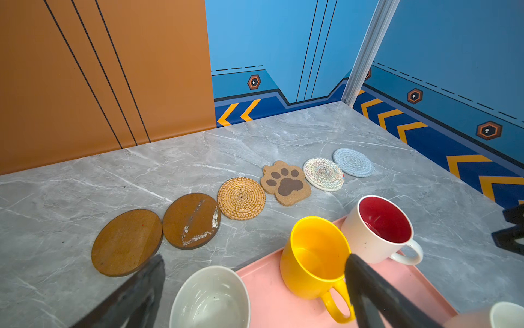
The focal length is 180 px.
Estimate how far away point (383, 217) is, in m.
0.33
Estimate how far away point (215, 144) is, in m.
0.53
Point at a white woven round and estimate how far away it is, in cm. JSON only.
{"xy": [324, 175], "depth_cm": 46.6}
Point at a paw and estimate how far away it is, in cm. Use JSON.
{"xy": [282, 181], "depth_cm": 44.3}
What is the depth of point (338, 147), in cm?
56.3
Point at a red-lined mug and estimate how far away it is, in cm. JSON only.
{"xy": [379, 226], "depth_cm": 34.0}
